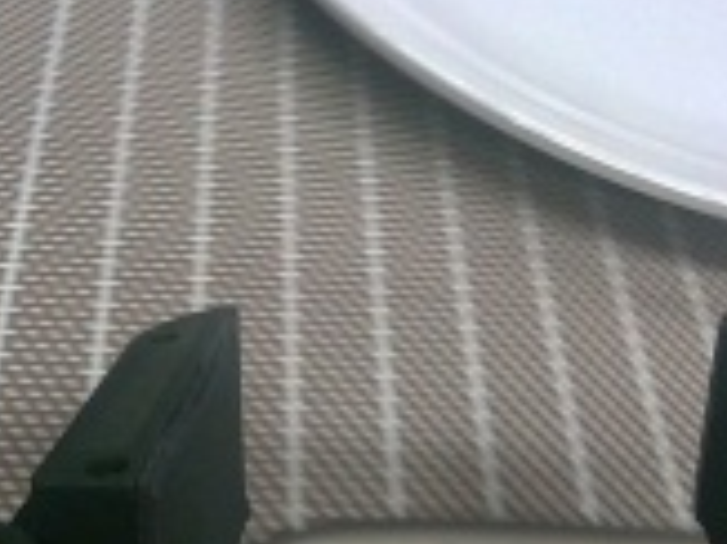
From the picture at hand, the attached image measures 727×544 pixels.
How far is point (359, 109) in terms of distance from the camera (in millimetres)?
174

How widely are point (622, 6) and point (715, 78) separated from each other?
0.025 meters

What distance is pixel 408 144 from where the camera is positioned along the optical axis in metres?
0.170

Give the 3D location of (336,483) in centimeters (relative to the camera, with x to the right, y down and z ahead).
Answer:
(-0.3, 2.8, 12.5)

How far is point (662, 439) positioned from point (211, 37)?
0.106 metres

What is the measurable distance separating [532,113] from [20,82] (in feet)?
0.279

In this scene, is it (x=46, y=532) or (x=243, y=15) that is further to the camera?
(x=243, y=15)

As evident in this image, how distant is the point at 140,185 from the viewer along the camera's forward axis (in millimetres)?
155

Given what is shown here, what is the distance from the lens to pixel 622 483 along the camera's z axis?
13.1cm

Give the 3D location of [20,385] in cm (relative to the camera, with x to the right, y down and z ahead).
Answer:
(-4.5, 1.5, 12.8)

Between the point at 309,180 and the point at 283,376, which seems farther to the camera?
the point at 309,180

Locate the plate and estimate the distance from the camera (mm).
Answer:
(715, 2), 207 mm

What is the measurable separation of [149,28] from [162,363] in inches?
4.26

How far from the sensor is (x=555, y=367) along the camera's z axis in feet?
0.469

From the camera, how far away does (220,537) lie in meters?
0.086

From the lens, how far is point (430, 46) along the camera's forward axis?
158 millimetres

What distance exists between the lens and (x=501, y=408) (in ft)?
0.449
